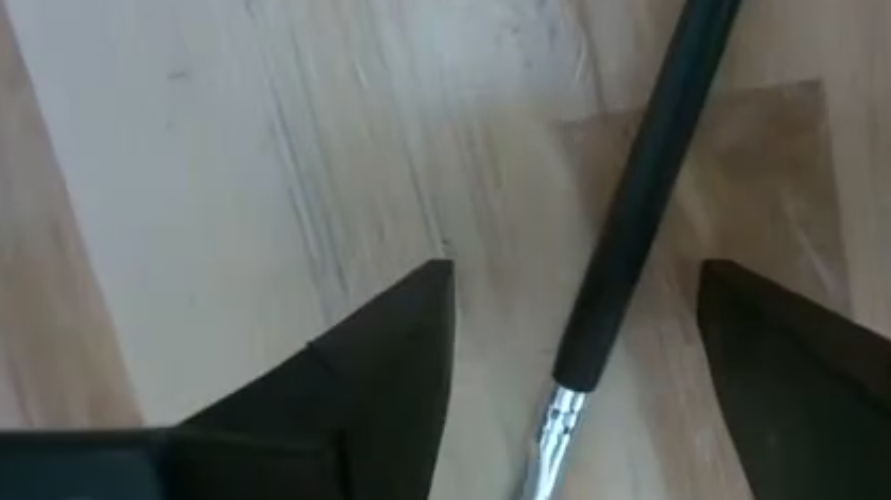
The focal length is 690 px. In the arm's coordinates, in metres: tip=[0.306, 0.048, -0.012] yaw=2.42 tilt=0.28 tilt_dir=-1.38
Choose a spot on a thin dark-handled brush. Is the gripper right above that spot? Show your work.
Thin dark-handled brush: at (662, 130)
Going straight down, the gripper lands at: (592, 290)
Error right in the picture: about 0.010 m
Error up in the picture: about 0.026 m
Picture right, in the arm's axes = (cos(yaw), sin(yaw)) = (cos(2.42), sin(2.42)) = (-0.751, 0.661)
Picture up, in the arm's axes = (-sin(yaw), cos(yaw)) = (-0.661, -0.751)
Move = error right * picture right + error up * picture up = 0.010 * (-0.751, 0.661) + 0.026 * (-0.661, -0.751) = (-0.025, -0.013) m
New position = tip + move = (0.306, 0.048) + (-0.025, -0.013) = (0.281, 0.035) m
Distance to move = sqrt((-0.025)^2 + (-0.013)^2) = 0.028 m
Lined up (within 0.02 m)? 0.028 >= 0.02, so no
